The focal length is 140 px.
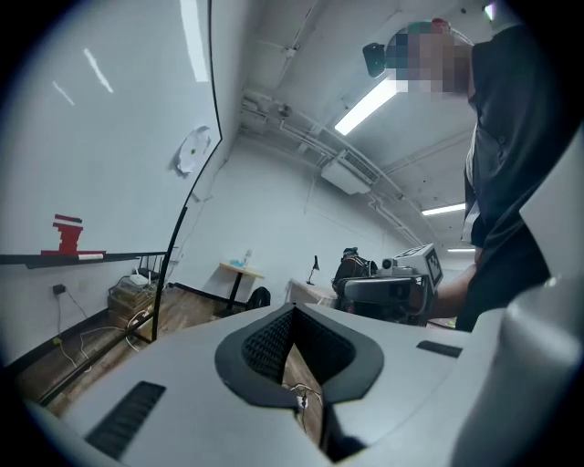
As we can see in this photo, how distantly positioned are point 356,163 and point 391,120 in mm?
954

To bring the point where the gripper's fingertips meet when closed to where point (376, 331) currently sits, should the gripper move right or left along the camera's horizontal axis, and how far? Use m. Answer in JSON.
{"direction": "right", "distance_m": 0.036}

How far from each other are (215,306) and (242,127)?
3.235 metres

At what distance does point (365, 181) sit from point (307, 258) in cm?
199.6

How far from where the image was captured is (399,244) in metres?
3.972

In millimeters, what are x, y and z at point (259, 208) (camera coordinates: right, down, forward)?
(-589, -473, 2440)

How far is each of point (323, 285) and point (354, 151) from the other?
8.962 feet

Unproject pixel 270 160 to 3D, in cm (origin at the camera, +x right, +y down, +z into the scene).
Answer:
(-43.2, -147.7, 256.2)

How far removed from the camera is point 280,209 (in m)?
2.584

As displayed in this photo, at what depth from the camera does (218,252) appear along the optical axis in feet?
7.025

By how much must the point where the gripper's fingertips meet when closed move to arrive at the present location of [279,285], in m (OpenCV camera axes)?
(-0.240, 0.909, 2.367)

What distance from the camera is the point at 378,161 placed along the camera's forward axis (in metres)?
2.284

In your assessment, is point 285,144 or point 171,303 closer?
point 171,303

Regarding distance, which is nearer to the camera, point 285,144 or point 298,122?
point 298,122

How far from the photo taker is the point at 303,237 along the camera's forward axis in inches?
106.97

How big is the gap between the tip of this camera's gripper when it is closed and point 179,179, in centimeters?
86.8

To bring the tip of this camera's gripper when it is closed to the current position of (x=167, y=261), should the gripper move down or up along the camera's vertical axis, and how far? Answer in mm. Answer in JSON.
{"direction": "down", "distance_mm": 122}

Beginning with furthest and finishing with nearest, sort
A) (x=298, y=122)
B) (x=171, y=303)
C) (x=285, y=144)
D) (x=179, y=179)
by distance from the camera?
(x=285, y=144) > (x=298, y=122) > (x=171, y=303) > (x=179, y=179)

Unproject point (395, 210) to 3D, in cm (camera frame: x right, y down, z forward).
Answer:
(288.0, -67.7, 330.1)

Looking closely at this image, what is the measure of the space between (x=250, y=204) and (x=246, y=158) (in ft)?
3.103

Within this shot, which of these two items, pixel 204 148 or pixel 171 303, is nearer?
pixel 204 148

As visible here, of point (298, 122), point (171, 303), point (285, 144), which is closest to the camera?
point (171, 303)

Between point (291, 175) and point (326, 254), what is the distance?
5.912ft

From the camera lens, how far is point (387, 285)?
131mm

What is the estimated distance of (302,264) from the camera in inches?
105.16

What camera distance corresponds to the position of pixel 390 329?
0.055 meters

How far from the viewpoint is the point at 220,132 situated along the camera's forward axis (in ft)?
2.598
